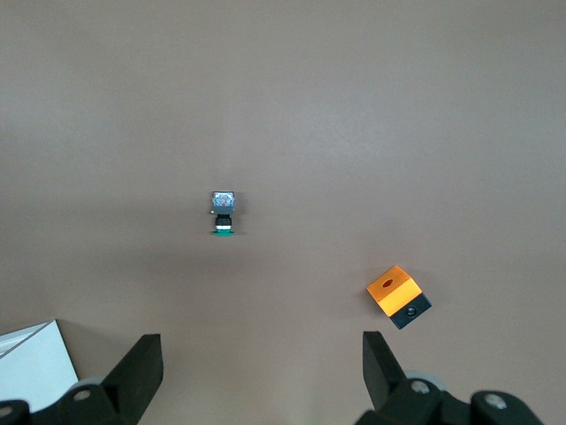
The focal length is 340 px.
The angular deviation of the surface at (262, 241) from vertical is 90°.
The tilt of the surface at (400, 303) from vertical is 89°.
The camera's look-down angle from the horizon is 82°.
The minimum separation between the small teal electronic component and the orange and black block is 0.264m.
